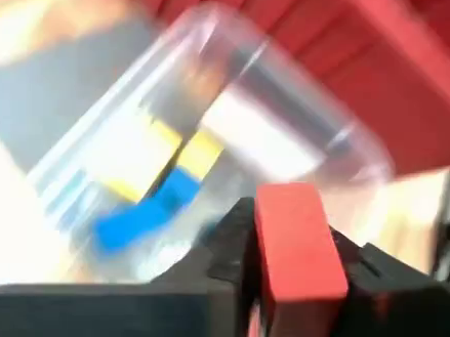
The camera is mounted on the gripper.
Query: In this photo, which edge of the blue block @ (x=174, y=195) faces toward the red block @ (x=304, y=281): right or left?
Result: Right.
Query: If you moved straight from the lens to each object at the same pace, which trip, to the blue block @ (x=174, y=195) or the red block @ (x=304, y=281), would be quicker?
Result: The red block.
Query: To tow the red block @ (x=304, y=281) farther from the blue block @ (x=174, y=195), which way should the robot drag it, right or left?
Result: Right.
